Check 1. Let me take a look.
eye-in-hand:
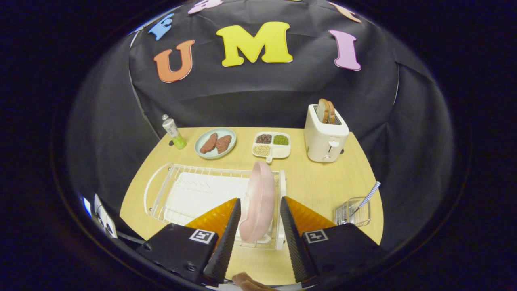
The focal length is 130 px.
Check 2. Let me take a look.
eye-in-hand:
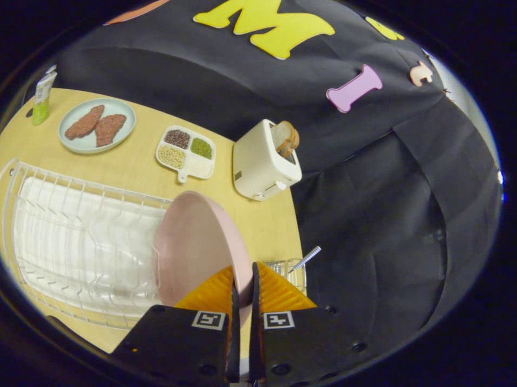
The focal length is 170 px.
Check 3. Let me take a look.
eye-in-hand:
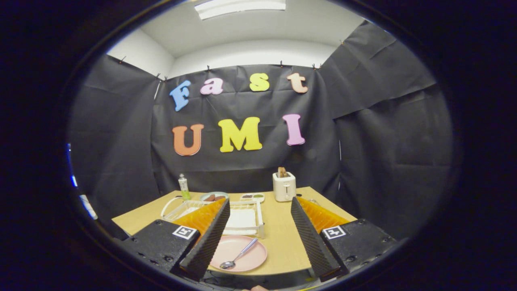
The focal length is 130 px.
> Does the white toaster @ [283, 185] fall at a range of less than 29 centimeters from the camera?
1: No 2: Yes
1
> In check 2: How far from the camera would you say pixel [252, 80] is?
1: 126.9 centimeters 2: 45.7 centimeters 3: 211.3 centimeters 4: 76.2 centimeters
2
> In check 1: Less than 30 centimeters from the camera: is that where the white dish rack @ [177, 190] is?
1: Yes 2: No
2
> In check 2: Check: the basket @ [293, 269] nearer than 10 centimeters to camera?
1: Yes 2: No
2
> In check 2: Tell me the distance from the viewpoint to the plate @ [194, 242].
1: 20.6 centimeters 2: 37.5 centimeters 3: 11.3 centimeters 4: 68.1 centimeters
1
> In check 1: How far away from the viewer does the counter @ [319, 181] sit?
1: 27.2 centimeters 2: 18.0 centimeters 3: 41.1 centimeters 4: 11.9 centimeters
3
